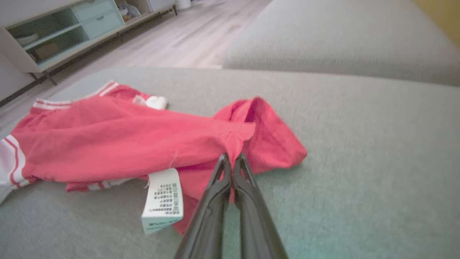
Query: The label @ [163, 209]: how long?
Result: The longest measurement of the label @ [163, 209] is around 3.9 cm.
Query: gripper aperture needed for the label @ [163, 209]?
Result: The true width of the label @ [163, 209] is 2.4 cm.
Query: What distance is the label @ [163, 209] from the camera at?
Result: The image puts the label @ [163, 209] at a depth of 11.4 cm.
